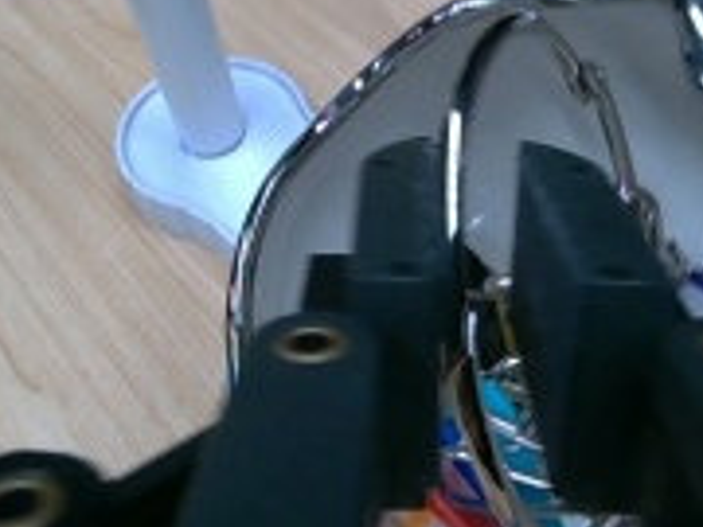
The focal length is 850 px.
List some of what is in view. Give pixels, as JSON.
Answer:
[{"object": "large thin metal ring", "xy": [595, 103]}]

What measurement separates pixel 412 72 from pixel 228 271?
0.115 m

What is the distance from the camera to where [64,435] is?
226mm

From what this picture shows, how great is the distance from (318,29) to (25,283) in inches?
4.98

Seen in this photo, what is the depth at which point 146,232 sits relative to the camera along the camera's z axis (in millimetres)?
256

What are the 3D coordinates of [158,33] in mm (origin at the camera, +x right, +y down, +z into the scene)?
(-48, -58, 211)

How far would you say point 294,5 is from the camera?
300 millimetres

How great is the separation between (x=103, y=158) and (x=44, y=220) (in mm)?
27

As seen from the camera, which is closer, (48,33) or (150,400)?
(150,400)

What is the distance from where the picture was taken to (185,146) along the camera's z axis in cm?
25.0

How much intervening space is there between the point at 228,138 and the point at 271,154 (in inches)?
0.52

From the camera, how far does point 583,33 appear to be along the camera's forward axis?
14.0cm

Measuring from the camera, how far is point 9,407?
0.233 metres

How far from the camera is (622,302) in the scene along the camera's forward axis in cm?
7.4

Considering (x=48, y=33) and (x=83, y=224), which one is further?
(x=48, y=33)

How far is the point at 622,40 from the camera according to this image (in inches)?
5.36

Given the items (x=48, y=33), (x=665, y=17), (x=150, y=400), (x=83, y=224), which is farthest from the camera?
(x=48, y=33)

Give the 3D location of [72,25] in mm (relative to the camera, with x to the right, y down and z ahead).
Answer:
(-100, -86, 306)
